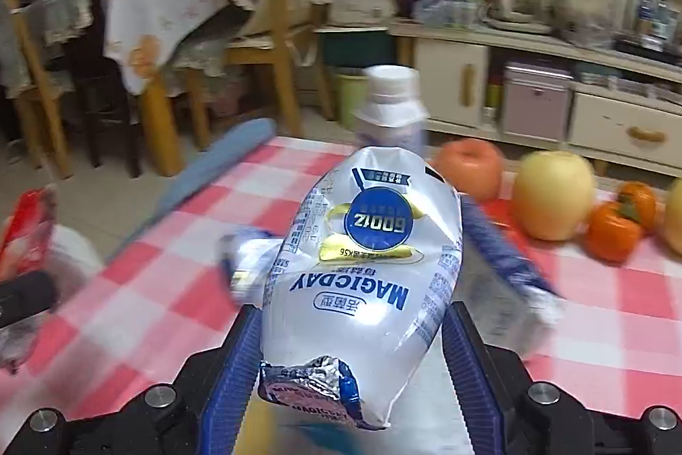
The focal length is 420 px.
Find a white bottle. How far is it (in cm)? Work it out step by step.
Pixel: (390, 116)
Endpoints: (363, 103), (426, 113)
Apparent size = √((426 − 363)² + (113 − 103)²) = 64 px
Actual size ≈ 5.3 cm
Depth = focal length × actual size / apparent size = 420 × 5.3 / 64 = 34.8 cm
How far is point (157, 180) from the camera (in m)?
1.428
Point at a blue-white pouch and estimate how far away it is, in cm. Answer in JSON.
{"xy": [360, 285], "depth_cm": 11.2}
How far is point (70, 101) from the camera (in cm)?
147.9
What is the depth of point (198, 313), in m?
0.294
